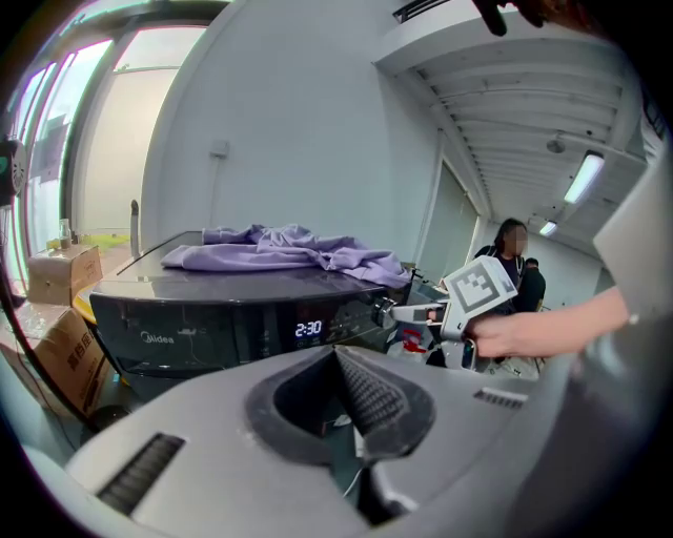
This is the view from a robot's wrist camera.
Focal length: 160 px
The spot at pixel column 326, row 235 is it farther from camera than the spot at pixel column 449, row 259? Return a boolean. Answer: False
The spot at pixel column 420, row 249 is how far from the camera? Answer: 1.72 meters
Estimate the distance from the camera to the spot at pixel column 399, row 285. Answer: 0.31 meters
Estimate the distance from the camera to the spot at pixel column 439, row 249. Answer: 2.33 meters
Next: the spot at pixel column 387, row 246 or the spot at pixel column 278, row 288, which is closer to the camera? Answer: The spot at pixel column 278, row 288
